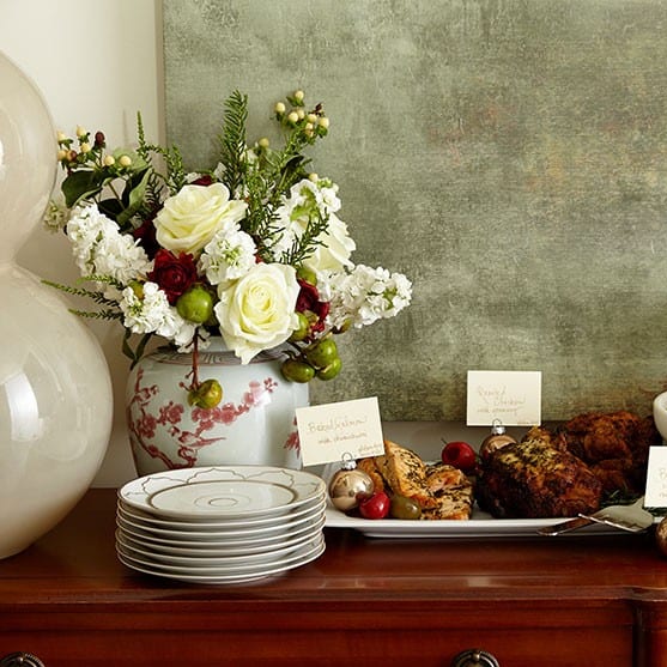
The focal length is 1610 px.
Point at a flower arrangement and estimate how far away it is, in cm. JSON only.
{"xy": [219, 246], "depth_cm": 186.2}
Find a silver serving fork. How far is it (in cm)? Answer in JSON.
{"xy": [607, 517], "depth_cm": 187.8}
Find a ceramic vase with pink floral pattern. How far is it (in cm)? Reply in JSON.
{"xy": [219, 425], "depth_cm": 193.5}
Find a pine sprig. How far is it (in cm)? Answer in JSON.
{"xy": [234, 141], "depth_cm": 201.2}
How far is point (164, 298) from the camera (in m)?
1.869
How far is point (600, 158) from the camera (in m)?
2.141
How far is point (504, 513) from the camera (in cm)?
194.7
